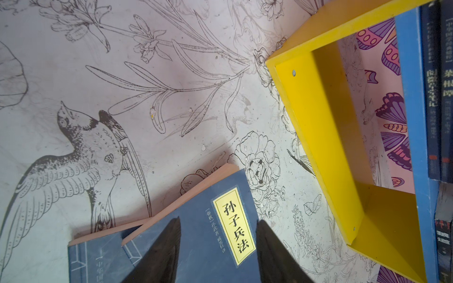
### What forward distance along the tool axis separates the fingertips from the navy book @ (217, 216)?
5.7 cm in the pointing direction.

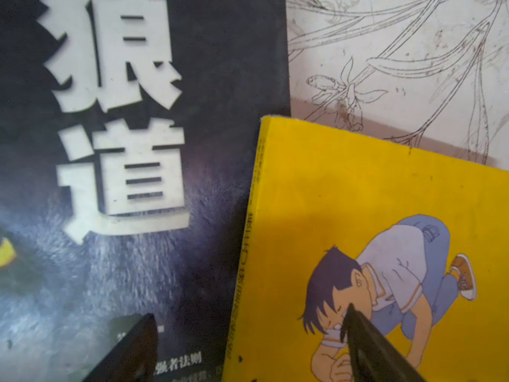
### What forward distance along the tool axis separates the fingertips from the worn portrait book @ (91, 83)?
4.9 cm in the pointing direction.

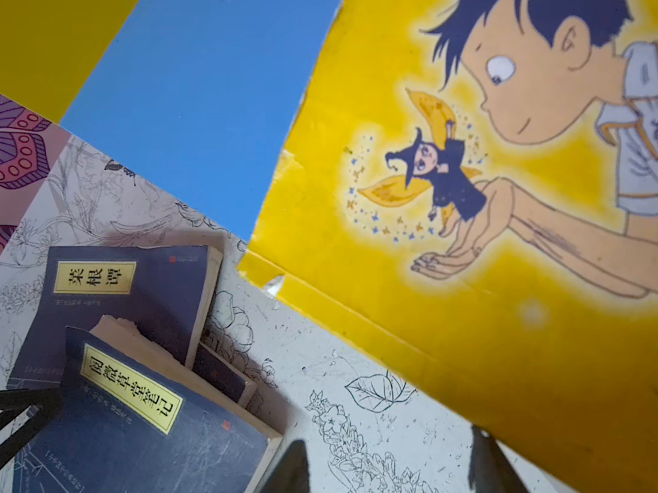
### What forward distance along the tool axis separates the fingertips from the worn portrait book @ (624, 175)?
2.8 cm in the pointing direction.

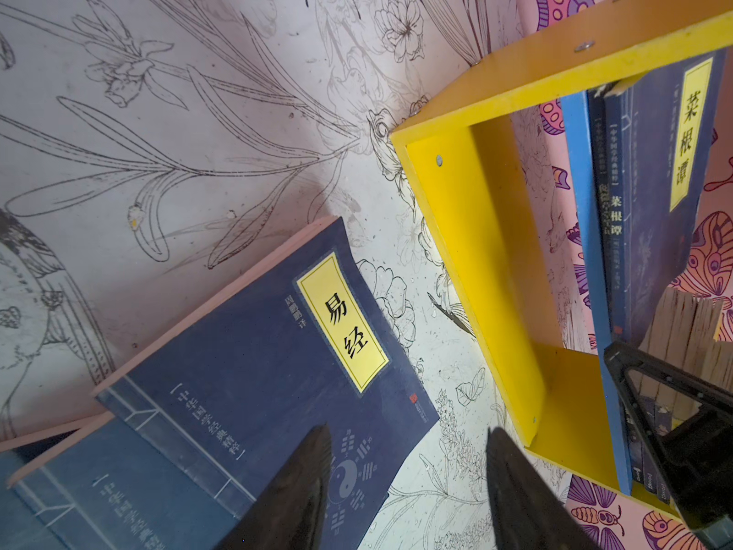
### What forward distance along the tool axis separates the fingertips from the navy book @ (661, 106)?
13.9 cm in the pointing direction.

